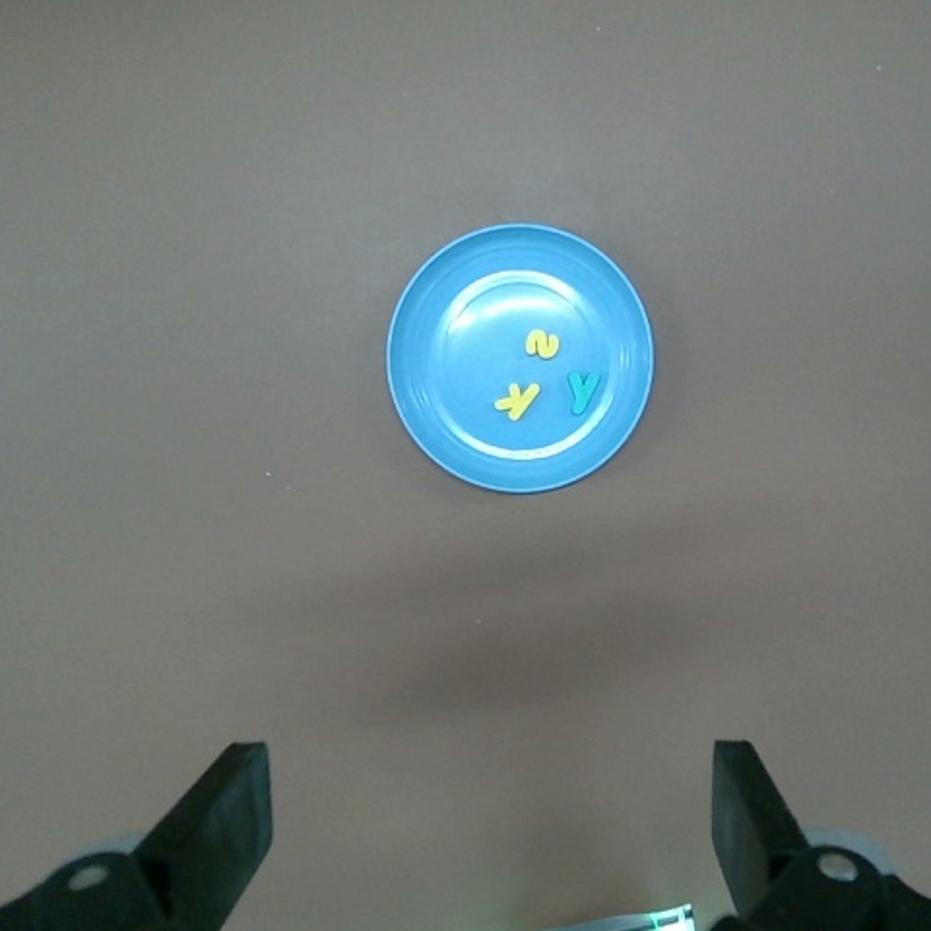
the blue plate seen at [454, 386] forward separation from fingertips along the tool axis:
420mm
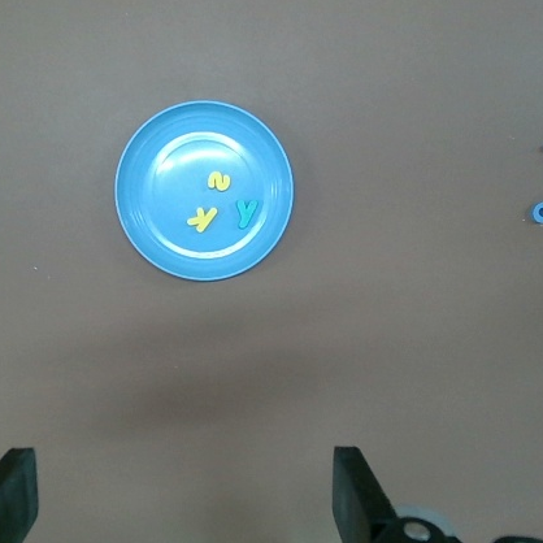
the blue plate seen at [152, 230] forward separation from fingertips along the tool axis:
420mm
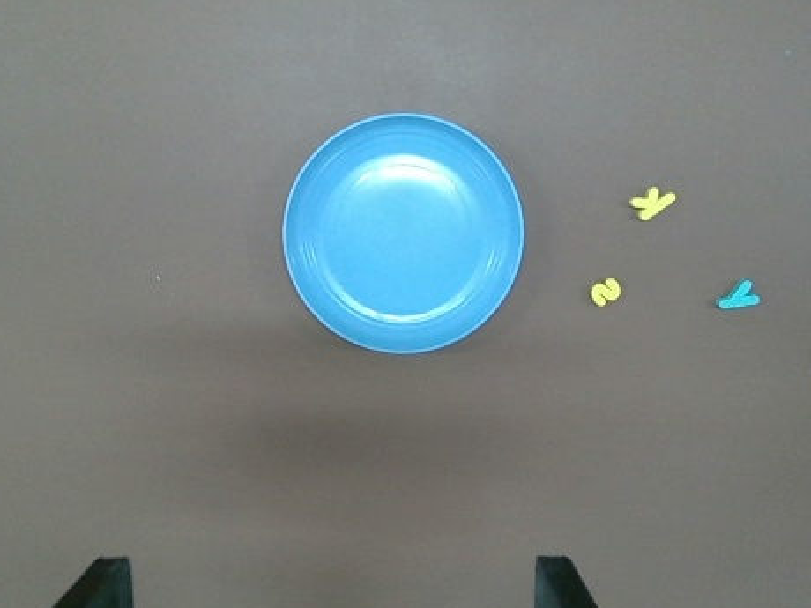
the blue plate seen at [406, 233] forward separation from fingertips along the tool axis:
424mm
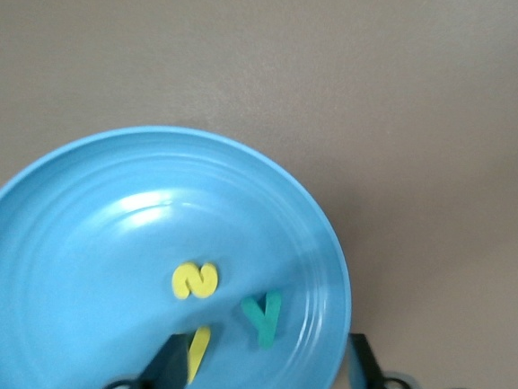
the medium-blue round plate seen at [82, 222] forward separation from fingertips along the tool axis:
26mm
